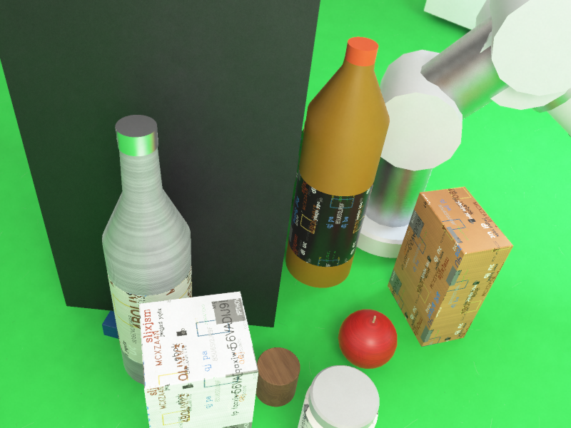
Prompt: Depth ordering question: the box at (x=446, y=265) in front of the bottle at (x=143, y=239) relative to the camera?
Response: no

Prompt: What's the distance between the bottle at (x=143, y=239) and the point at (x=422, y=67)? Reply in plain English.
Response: About 15.3 in apart.

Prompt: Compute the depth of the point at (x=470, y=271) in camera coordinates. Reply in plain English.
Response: 22.4 in.

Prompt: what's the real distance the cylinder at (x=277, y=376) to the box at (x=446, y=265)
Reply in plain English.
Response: I'd say 8.3 in.

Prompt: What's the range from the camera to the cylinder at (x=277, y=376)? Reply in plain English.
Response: Looks like 21.8 in.

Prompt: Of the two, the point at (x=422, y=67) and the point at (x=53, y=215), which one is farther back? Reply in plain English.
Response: Probably the point at (x=422, y=67).

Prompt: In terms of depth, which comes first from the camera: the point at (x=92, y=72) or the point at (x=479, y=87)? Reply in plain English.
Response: That would be the point at (x=92, y=72).

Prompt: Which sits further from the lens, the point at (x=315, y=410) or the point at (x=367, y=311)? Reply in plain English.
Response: The point at (x=367, y=311), it's more distant.

